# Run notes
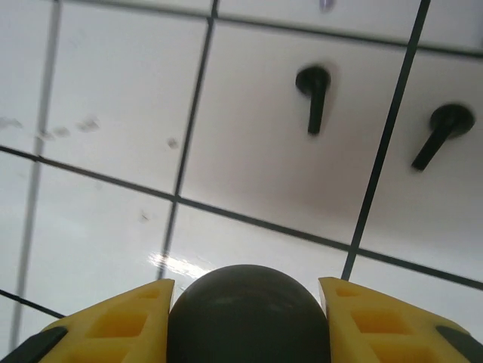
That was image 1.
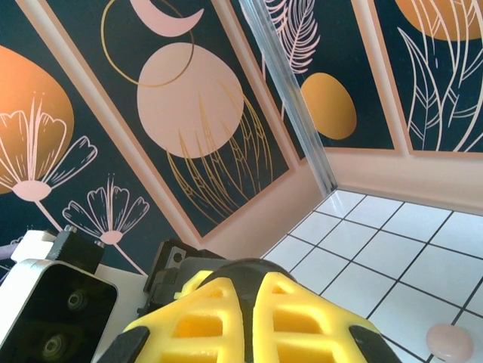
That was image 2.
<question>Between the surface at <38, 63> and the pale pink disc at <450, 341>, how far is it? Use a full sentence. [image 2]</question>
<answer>The Euclidean distance from the pale pink disc at <450, 341> to the surface at <38, 63> measures 77.6 centimetres.</answer>
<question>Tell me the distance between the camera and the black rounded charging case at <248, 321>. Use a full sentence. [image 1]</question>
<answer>The black rounded charging case at <248, 321> has a depth from the camera of 9.0 centimetres.</answer>
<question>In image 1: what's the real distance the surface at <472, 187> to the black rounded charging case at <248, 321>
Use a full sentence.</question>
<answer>The distance from the surface at <472, 187> to the black rounded charging case at <248, 321> is 12.0 centimetres.</answer>
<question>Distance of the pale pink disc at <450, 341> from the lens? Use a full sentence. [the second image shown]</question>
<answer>Judging by eye, the pale pink disc at <450, 341> is 38.6 centimetres from the camera.</answer>
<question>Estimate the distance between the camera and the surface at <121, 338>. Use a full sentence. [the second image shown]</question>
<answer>The range from the camera to the surface at <121, 338> is 6.0 centimetres.</answer>
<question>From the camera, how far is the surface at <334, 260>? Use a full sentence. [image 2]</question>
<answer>From where the picture was taken, the surface at <334, 260> is about 62.0 centimetres away.</answer>
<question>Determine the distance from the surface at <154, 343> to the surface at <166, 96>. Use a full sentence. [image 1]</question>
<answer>Going straight from the surface at <154, 343> to the surface at <166, 96> covers 13.0 centimetres.</answer>
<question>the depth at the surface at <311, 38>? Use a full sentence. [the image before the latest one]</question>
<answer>The z-distance from the camera to the surface at <311, 38> is 14.6 centimetres.</answer>
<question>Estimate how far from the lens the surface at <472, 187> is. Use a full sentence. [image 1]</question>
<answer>Relative to the camera, the surface at <472, 187> sits at a depth of 13.5 centimetres.</answer>
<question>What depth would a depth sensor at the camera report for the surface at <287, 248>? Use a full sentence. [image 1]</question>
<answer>The range from the camera to the surface at <287, 248> is 15.8 centimetres.</answer>
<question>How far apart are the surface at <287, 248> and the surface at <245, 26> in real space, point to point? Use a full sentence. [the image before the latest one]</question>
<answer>Between the surface at <287, 248> and the surface at <245, 26>, the distance is 11.7 centimetres.</answer>
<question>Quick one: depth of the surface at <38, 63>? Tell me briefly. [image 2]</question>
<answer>The scene depth at the surface at <38, 63> is 52.6 centimetres.</answer>
